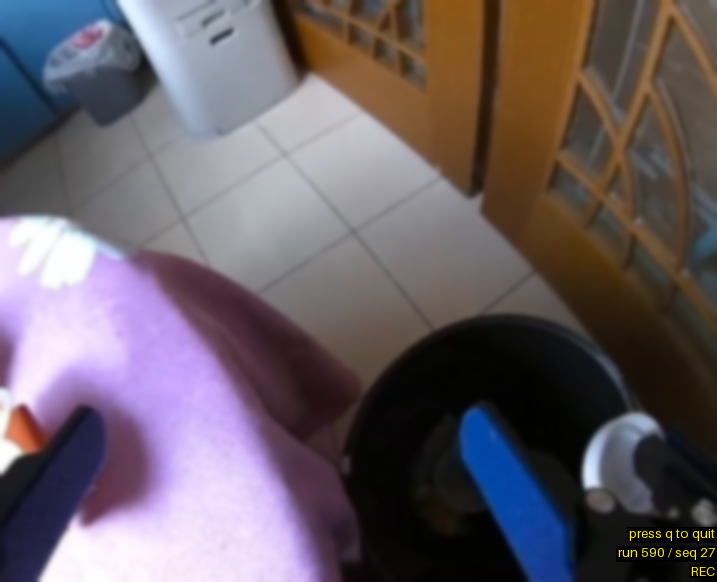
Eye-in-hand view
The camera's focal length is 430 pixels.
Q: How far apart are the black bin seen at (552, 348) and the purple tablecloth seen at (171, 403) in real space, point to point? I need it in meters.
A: around 0.275 metres
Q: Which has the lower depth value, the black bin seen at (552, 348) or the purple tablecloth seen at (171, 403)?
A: the purple tablecloth
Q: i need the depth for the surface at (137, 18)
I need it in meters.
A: around 0.744 metres
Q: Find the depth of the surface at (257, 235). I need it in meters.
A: around 0.937 metres
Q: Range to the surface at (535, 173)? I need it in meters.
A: around 0.658 metres
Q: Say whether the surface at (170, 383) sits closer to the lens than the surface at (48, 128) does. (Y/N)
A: Y
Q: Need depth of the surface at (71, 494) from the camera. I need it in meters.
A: around 0.075 metres
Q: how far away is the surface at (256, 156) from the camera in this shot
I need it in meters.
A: around 1.045 metres
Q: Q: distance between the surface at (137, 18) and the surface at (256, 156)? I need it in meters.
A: around 0.467 metres
